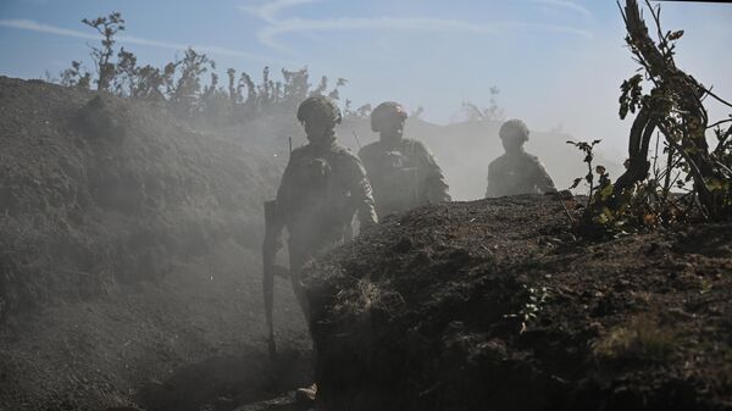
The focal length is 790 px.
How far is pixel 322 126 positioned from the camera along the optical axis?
8.39 metres

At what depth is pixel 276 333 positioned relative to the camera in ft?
31.8

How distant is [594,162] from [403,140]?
536 inches

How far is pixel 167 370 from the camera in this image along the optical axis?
27.4 feet

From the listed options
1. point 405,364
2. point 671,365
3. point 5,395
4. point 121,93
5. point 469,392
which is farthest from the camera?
point 121,93

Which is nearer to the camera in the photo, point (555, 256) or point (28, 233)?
point (555, 256)

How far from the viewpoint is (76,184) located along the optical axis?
33.3 ft

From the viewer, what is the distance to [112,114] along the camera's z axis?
37.6ft

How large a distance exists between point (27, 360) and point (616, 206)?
19.5 ft

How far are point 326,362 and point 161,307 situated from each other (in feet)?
19.2

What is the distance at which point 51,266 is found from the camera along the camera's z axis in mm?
9023

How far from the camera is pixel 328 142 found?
331 inches

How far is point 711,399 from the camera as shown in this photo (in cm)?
208

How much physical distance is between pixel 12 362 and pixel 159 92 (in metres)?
9.49

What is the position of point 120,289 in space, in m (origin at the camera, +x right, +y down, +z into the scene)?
(-3.00, 1.03, 9.65)

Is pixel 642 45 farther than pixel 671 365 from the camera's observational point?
Yes

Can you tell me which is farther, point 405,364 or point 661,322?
point 405,364

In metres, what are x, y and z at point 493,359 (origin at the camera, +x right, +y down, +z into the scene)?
(0.45, 0.54, 2.80)

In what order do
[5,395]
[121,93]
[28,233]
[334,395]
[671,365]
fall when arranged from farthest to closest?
1. [121,93]
2. [28,233]
3. [5,395]
4. [334,395]
5. [671,365]

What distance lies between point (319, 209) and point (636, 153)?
4.36 meters

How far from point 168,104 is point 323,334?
1356cm

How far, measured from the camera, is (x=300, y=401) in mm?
6867

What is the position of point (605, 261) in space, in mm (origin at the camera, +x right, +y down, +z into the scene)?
(998, 234, 3295)
